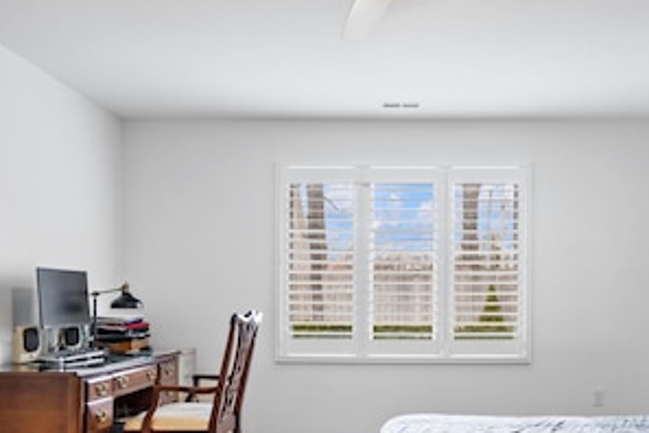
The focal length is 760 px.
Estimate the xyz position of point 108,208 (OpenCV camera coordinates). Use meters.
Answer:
(-1.52, -0.03, 5.66)

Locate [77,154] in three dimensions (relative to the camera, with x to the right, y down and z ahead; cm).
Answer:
(-159, -39, 524)

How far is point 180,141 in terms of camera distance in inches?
234

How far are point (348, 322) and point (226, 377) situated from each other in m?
1.74

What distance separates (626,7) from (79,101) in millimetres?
3511

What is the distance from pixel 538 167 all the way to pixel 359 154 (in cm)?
135

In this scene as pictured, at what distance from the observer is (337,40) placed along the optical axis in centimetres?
404

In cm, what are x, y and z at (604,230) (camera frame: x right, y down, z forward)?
(210, 11, 551)

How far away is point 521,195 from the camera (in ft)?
18.4

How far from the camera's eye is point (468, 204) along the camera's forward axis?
18.5 feet

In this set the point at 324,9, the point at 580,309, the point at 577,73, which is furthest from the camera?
the point at 580,309

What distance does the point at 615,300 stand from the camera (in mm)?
5448

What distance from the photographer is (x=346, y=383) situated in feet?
18.3

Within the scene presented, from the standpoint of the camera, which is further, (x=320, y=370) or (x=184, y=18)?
(x=320, y=370)

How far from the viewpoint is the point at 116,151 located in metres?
5.89

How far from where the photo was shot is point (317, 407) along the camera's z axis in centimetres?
558

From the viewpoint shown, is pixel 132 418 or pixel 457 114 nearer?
pixel 132 418

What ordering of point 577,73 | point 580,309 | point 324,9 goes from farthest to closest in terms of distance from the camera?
point 580,309, point 577,73, point 324,9

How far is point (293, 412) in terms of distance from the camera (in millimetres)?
5600

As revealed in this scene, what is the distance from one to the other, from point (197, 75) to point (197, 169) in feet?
4.10

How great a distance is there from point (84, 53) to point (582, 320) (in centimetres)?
376

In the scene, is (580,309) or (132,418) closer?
(132,418)

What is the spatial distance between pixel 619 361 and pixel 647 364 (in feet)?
0.68
